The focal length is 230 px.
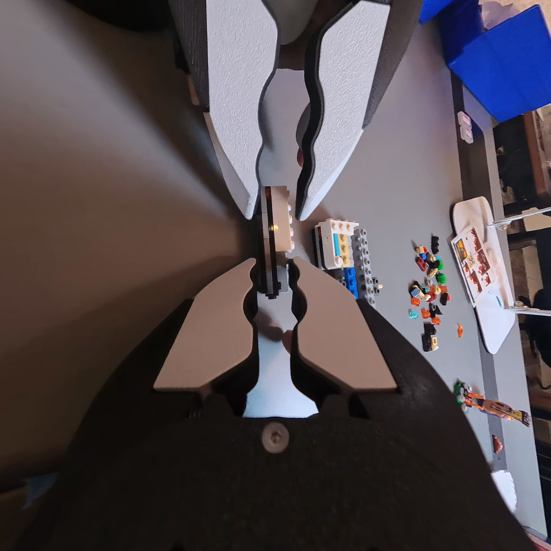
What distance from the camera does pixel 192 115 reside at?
13.8cm

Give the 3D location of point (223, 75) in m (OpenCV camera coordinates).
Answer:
(-0.021, -0.080, 0.092)

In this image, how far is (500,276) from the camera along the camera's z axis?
0.37 metres

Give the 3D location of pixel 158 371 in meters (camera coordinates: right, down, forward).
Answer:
(-0.034, 0.028, 0.067)

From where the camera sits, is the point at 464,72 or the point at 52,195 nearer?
the point at 52,195

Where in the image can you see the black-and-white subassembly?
(275, 232)

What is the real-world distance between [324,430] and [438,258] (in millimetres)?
301

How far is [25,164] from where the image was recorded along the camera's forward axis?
0.10 meters

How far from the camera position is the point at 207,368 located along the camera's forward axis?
6.8 centimetres

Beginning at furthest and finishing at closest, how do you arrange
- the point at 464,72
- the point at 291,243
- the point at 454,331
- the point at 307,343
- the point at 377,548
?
the point at 464,72 > the point at 454,331 > the point at 291,243 > the point at 307,343 > the point at 377,548

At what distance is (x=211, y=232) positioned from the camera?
0.14 metres

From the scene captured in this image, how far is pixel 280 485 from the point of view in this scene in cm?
4.3

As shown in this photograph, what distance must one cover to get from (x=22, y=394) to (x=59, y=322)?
28mm

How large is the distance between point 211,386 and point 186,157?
0.12m

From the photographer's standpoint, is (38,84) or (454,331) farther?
(454,331)

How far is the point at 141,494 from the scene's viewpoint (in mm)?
42

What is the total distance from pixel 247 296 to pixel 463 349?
328mm

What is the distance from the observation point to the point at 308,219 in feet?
0.58
